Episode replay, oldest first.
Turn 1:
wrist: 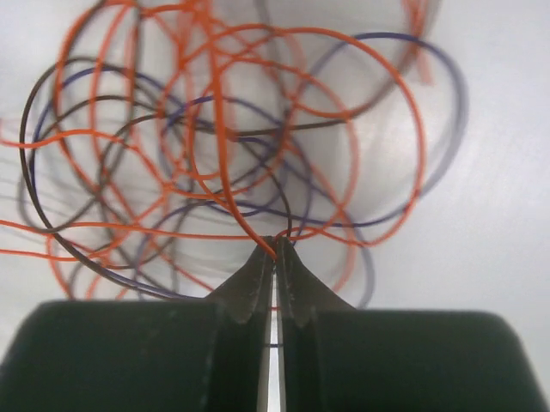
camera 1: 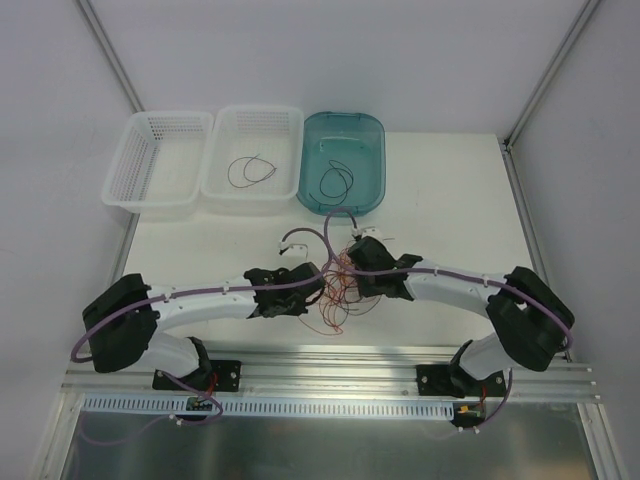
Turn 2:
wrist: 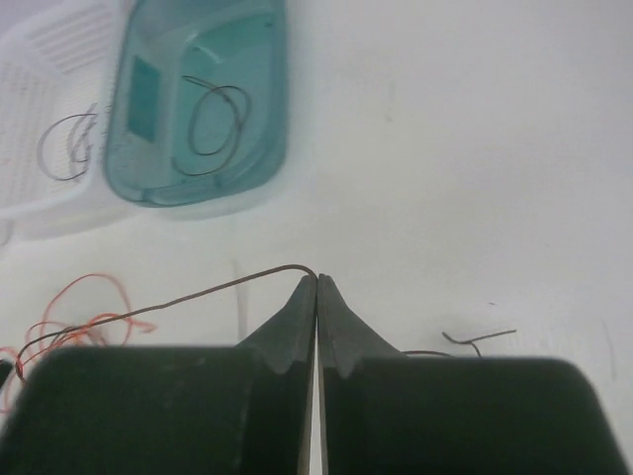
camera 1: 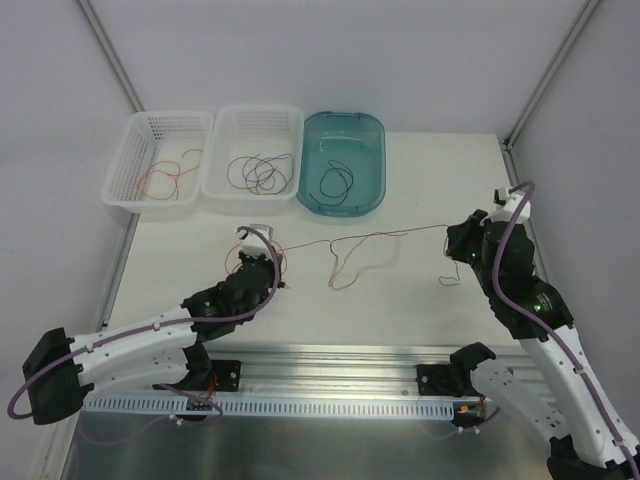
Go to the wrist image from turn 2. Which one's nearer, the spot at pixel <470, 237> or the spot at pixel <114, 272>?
spot at pixel <470, 237>
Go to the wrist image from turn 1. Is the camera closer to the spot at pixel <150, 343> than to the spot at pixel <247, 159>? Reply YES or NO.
YES
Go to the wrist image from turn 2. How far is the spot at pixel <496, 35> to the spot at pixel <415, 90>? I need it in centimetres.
10.9
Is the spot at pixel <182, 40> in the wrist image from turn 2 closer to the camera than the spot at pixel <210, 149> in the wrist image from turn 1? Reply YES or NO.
NO
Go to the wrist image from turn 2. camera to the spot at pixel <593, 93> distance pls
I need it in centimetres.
38.7
